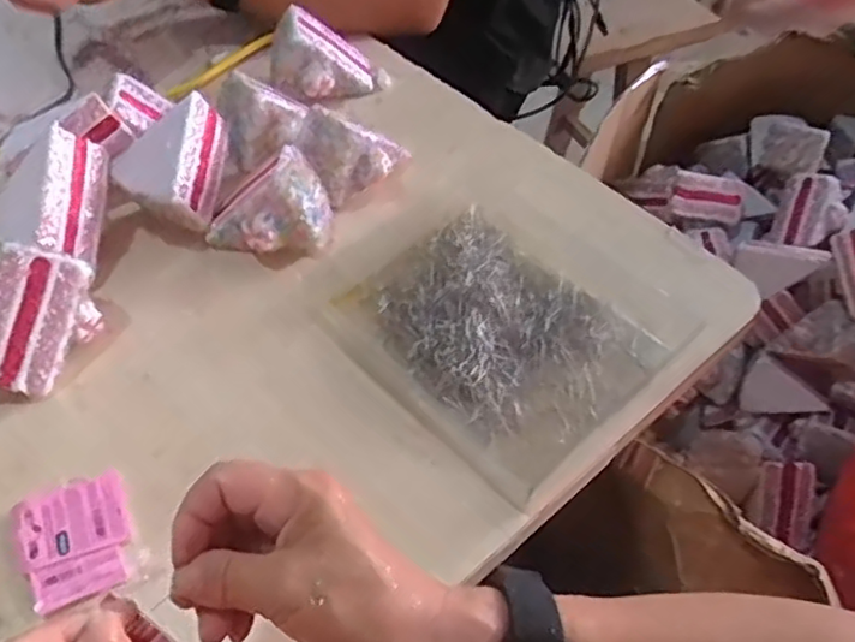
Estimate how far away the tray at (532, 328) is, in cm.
51.1
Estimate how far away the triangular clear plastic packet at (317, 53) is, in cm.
66.2
